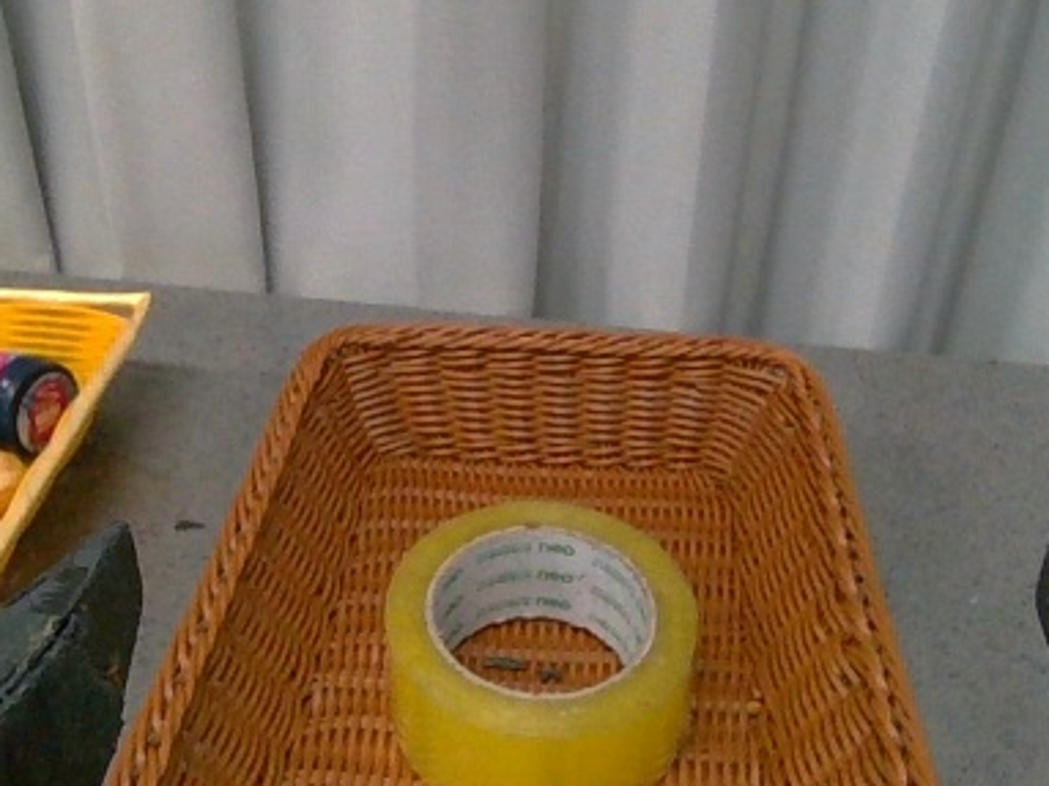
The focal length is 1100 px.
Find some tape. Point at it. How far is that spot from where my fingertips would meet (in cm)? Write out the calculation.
Where the fingertips would meet: at (564, 551), depth ≈ 10.0 cm
Tape: at (521, 759), depth ≈ 34.9 cm
Ahead = object depth - fingertip depth = 34.9 - 10.0 = 24.9 cm
Right of the fingertips ≈ 0.6 cm
Down from the fingertips ≈ 12.3 cm
Straight-line distance = √(ahead² + right² + down²) = √(24.9² + 0.6² + 12.3²) = 27.8 cm
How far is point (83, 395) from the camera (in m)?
0.50
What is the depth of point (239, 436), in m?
0.57
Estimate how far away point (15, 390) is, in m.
0.51
